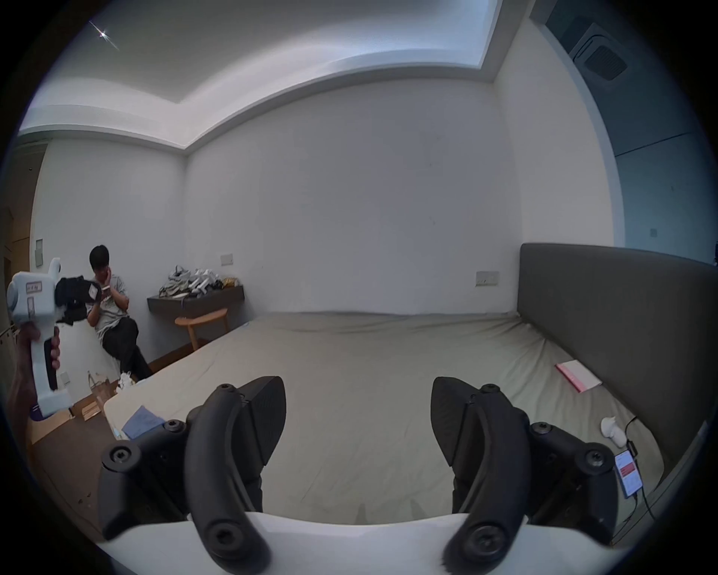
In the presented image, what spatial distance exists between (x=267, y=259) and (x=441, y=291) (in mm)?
1364

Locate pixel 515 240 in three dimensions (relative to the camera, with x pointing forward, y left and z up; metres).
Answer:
(1.186, -1.084, 0.325)

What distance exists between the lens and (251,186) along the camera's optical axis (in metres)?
1.551

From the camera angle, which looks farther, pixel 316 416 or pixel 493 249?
pixel 493 249

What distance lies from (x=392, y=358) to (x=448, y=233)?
899 millimetres

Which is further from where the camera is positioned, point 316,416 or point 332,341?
point 332,341

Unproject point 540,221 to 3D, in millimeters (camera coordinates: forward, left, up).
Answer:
(933, -1098, 405)

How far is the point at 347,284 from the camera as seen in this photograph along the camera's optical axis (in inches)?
59.86

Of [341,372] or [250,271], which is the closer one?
[341,372]

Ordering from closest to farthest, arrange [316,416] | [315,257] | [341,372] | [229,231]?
1. [316,416]
2. [341,372]
3. [315,257]
4. [229,231]

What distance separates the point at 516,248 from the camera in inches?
46.93

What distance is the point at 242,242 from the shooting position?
65.69 inches

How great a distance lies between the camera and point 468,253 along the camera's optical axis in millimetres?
1294

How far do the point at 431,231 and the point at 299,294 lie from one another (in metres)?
1.082

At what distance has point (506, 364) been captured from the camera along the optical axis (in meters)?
0.717

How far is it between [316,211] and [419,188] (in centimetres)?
74.1

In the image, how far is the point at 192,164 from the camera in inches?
65.77

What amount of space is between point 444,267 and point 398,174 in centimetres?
70.4

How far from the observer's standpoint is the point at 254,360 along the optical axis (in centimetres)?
91.8

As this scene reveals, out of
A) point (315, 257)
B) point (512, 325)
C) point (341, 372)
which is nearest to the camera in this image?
point (341, 372)

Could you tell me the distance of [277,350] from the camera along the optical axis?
3.378 feet

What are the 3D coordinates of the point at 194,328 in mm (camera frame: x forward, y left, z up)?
(1156, 1131, -275)

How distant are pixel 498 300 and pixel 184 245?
121.57 inches
